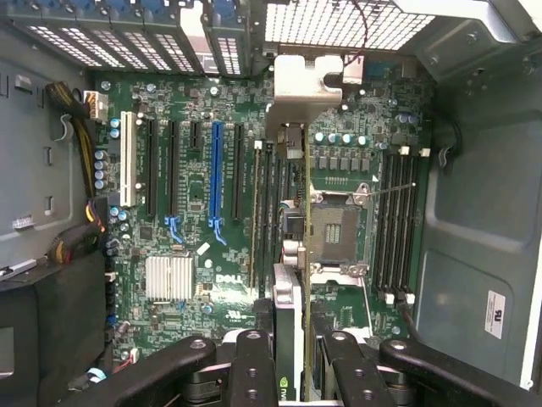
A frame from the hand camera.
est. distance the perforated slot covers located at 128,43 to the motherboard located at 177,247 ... 17.8 cm
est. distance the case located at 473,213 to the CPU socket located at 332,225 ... 12.0 cm
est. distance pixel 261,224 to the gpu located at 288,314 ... 19.6 cm
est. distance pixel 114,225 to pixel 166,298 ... 8.7 cm
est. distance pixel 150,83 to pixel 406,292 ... 31.6 cm
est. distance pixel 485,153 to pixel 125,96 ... 30.9 cm
